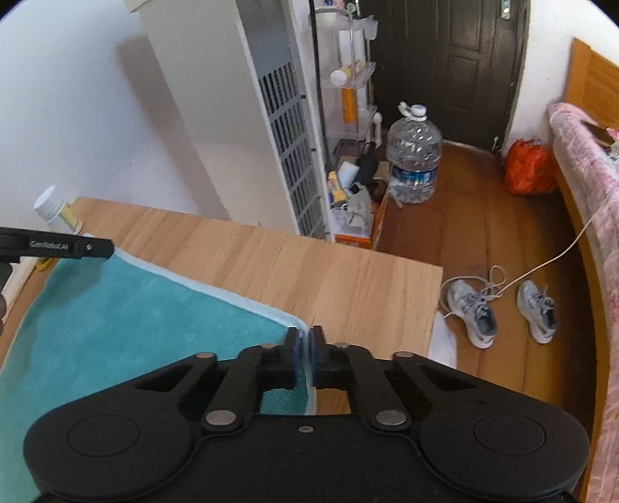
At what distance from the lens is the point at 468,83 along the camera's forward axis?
108.1cm

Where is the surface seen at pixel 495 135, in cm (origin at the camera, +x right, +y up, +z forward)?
(105.4, 71.2, 123.5)

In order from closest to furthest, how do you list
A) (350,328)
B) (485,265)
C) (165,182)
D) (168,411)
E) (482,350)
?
(168,411), (350,328), (165,182), (482,350), (485,265)

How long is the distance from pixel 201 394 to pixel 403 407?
53 millimetres

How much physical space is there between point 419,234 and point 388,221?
14.0 cm

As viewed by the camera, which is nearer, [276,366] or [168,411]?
[168,411]

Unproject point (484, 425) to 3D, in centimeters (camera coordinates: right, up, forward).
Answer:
(3.9, -3.5, 4.6)

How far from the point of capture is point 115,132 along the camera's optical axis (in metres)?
0.352

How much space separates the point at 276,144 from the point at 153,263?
0.747 ft

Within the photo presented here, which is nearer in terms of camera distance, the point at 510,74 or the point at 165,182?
the point at 165,182

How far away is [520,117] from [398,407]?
1641 millimetres

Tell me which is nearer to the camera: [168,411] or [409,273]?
[168,411]

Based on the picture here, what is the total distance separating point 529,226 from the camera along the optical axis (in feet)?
3.361

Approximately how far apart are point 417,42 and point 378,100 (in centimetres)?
41.9

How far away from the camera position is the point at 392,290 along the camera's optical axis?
0.529 feet

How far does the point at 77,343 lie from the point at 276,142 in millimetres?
319

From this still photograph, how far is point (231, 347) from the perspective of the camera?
0.154m

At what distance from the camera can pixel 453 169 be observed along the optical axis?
1310 mm

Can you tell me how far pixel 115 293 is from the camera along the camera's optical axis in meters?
0.193

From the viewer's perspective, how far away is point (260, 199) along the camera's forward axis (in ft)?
1.503

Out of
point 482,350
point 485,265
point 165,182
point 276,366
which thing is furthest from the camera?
point 485,265

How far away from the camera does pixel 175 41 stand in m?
0.243

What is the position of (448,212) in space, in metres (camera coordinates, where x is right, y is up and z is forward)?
(0.620, 0.221, 1.136)
